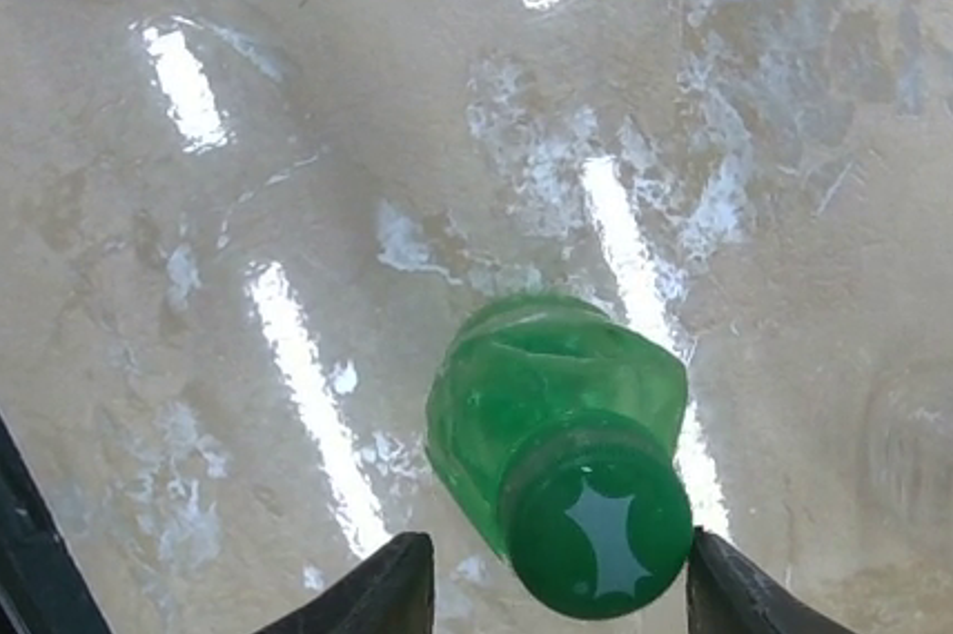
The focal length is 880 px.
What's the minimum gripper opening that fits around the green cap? Maybe 0.029 meters.
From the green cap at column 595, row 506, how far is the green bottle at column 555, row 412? 0.026 meters or so.
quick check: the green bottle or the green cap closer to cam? the green cap
